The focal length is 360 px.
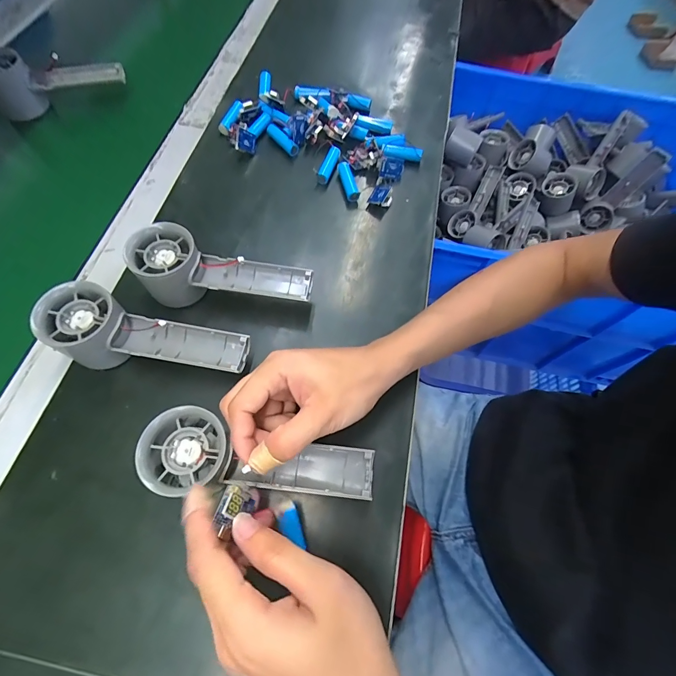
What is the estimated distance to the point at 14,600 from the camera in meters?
0.240

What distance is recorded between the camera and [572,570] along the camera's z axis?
0.327 metres

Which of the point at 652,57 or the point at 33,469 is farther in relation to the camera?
the point at 652,57

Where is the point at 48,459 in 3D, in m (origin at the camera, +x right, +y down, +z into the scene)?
(-0.228, 0.096, 0.280)

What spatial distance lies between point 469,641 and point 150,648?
321mm

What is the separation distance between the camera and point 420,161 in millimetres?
432

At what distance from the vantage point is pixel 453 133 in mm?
635

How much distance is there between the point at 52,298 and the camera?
0.271m

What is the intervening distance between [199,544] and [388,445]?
170mm

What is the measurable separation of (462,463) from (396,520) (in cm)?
21.7

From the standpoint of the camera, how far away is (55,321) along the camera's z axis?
27.9 cm

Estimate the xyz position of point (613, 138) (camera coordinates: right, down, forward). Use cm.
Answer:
(51.8, -37.6, 66.9)

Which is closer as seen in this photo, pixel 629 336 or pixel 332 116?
pixel 332 116

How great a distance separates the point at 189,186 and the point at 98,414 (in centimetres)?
26.2

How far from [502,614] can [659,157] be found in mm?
727

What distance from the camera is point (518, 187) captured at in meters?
0.675

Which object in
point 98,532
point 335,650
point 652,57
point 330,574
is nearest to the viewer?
point 335,650

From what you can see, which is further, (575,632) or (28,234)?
(28,234)

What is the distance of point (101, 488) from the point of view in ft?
0.907

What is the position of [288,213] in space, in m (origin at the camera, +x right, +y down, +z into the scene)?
(-0.056, -0.141, 0.402)

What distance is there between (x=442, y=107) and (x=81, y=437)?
55.7 centimetres

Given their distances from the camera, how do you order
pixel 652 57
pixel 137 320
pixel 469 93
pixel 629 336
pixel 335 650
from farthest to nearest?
pixel 652 57
pixel 469 93
pixel 629 336
pixel 137 320
pixel 335 650

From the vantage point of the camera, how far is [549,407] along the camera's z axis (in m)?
0.419
